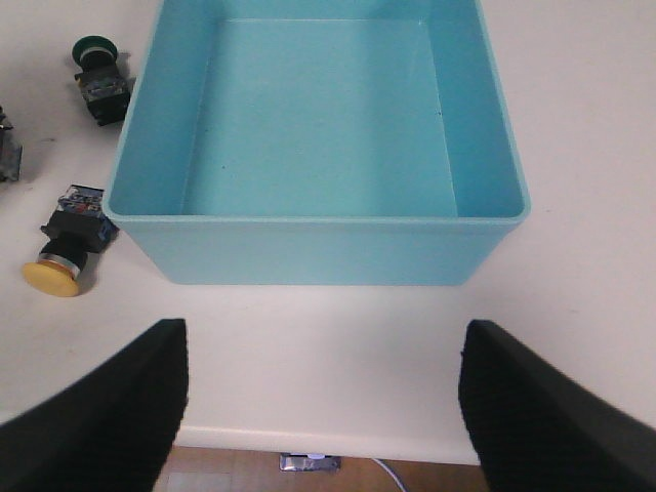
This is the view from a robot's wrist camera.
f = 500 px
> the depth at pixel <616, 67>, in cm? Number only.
49.1
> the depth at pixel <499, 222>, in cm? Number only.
27.4
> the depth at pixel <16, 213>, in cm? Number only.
39.9
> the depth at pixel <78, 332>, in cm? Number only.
34.9
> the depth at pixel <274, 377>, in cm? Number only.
33.1
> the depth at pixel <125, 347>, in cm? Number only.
9.6
